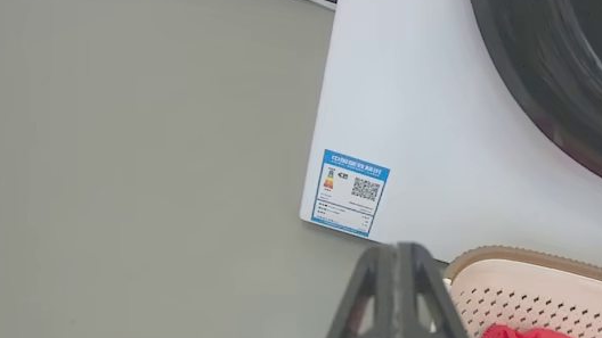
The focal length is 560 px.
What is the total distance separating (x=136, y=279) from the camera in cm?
53.7

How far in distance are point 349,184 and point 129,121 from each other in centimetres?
28.9

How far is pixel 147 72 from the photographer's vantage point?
74.5 centimetres

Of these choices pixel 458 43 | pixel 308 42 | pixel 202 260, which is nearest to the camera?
pixel 458 43

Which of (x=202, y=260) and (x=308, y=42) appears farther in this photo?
(x=308, y=42)

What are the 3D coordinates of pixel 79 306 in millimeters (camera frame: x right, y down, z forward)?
(-189, 120, 515)

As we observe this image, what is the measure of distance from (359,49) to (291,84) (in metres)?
0.318

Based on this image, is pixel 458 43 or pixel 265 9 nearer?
pixel 458 43

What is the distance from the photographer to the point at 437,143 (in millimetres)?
466

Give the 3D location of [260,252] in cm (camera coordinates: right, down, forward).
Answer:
(-4.0, 8.3, 56.7)

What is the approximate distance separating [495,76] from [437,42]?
0.051 metres

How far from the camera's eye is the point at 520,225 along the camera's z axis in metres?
0.487

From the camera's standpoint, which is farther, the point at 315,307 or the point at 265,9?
the point at 265,9

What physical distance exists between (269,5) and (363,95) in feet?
1.543

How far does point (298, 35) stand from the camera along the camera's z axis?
836mm

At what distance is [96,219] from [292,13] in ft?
1.496

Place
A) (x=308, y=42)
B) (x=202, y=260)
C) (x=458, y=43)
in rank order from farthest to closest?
(x=308, y=42), (x=202, y=260), (x=458, y=43)

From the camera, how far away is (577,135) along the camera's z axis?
1.292 ft

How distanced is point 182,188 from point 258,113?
0.480 feet

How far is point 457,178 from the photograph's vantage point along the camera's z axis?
0.479 metres

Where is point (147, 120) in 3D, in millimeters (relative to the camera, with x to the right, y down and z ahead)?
(-175, -56, 686)

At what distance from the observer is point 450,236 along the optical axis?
0.530 m

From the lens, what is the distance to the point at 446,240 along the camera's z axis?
0.535 metres
